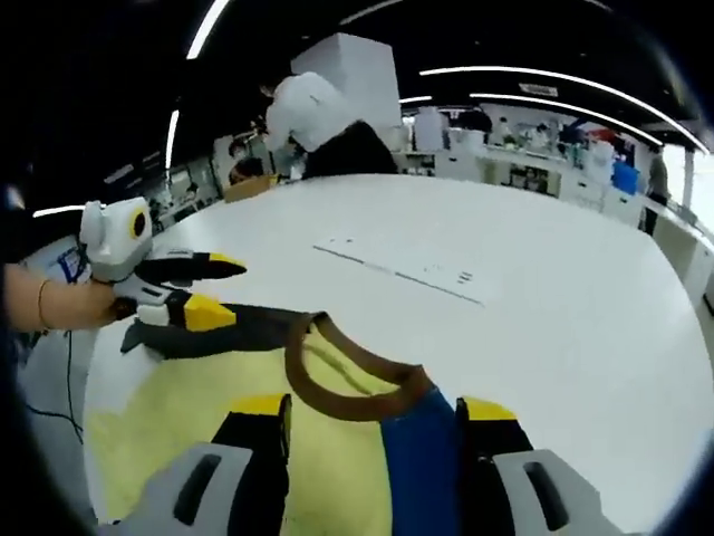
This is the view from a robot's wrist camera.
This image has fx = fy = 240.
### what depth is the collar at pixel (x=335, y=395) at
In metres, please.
approximately 0.161 m

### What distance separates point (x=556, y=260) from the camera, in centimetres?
approximately 27.2 cm

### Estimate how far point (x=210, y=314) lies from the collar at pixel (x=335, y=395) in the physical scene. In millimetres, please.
approximately 104 mm

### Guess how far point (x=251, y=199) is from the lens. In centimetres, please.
approximately 102.7 cm

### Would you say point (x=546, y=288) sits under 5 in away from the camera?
no

